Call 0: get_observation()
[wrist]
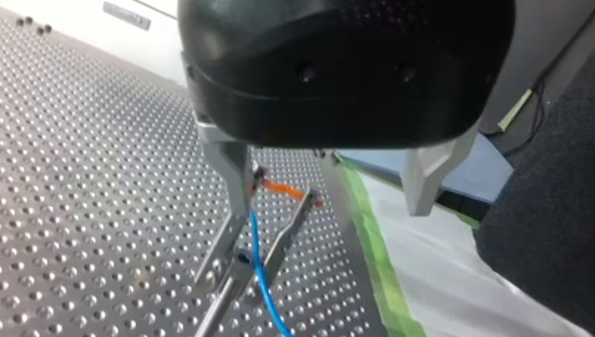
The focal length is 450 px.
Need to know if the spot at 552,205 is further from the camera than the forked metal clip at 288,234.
yep
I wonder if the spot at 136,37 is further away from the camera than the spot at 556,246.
yep
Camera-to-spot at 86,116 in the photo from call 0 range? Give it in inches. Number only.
20.8
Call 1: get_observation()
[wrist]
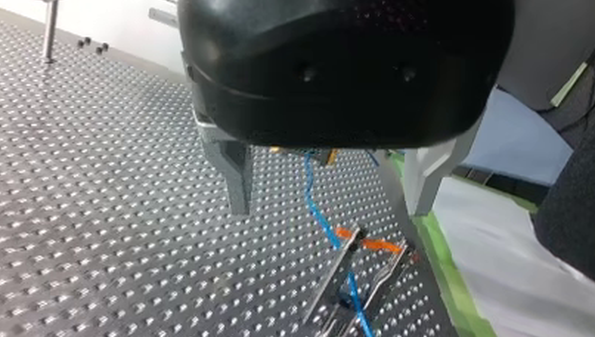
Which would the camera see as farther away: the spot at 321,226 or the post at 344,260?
spot at 321,226
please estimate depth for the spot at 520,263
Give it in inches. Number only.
26.2
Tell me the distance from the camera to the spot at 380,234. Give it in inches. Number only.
21.8
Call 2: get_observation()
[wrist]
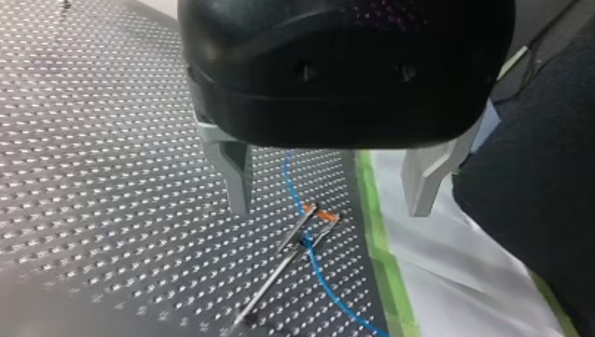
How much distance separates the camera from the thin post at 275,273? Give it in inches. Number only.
16.5
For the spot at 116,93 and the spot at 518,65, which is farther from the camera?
spot at 518,65
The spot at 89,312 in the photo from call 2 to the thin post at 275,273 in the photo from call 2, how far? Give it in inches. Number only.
6.4
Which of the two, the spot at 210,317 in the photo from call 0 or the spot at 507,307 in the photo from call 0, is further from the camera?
spot at 507,307 in the photo from call 0
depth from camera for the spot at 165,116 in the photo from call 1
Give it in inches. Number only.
24.6
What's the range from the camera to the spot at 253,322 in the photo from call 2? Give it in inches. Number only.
18.1
